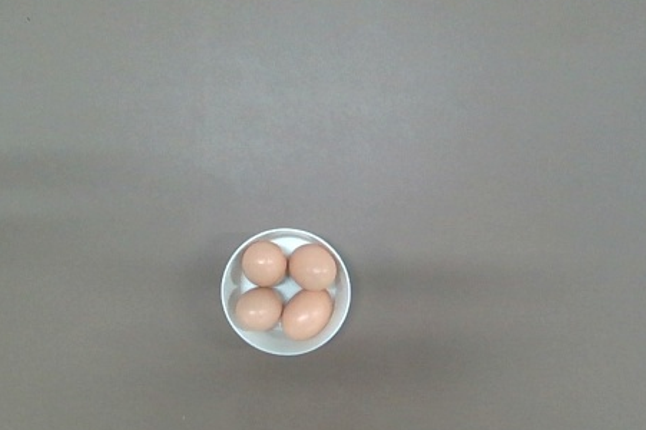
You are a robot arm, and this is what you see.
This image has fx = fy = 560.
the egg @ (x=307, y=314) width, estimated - 44 millimetres.
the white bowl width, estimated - 119 millimetres.
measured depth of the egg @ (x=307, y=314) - 513 millimetres.
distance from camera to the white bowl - 521 millimetres.
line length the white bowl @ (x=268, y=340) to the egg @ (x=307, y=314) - 45 millimetres.
